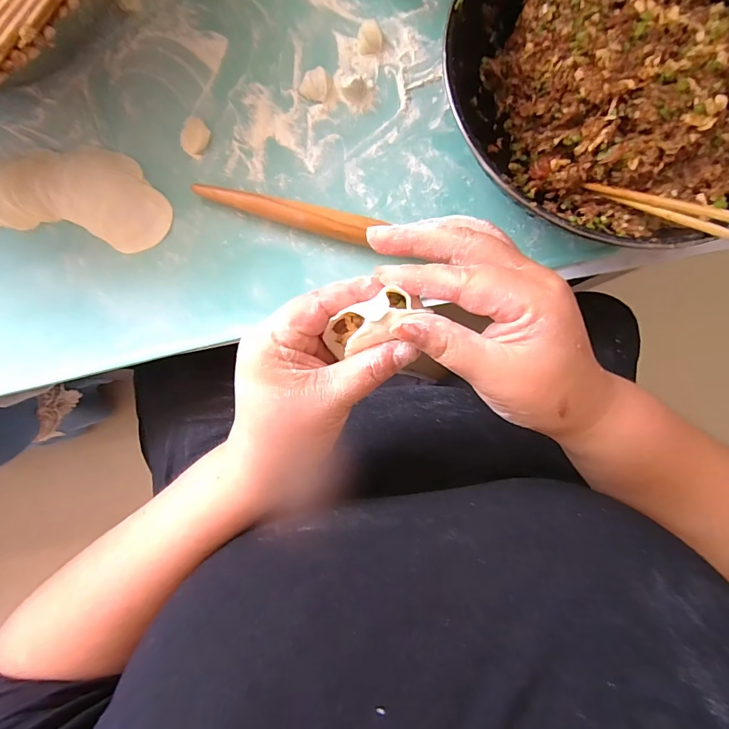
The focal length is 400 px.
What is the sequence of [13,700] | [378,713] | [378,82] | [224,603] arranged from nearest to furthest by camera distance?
[378,713]
[224,603]
[13,700]
[378,82]

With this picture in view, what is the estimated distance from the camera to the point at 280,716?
0.136 metres

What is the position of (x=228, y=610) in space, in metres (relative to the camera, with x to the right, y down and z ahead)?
(-0.057, 0.103, 0.167)

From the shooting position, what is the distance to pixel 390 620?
155 mm

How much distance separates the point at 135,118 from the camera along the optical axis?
1.289 ft

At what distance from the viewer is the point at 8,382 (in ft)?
1.238

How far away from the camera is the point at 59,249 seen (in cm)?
37.9

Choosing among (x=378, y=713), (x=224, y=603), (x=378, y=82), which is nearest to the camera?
(x=378, y=713)

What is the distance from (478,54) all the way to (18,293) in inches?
19.42

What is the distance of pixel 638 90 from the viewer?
13.57 inches

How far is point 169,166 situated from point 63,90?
130mm

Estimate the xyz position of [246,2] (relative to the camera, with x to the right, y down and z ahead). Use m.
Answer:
(-0.123, -0.375, 0.412)

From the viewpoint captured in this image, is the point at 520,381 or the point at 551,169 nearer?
the point at 520,381

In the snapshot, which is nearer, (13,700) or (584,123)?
(13,700)

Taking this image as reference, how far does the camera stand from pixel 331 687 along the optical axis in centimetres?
14.1

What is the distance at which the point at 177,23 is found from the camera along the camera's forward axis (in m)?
0.407

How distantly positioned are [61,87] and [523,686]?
22.90 inches

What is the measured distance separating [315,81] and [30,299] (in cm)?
34.3

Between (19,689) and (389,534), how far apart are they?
206 mm

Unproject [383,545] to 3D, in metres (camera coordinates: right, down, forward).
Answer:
(0.009, 0.083, 0.182)

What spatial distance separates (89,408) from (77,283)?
56.5cm

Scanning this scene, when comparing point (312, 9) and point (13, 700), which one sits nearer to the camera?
point (13, 700)

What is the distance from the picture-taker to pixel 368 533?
0.618 feet
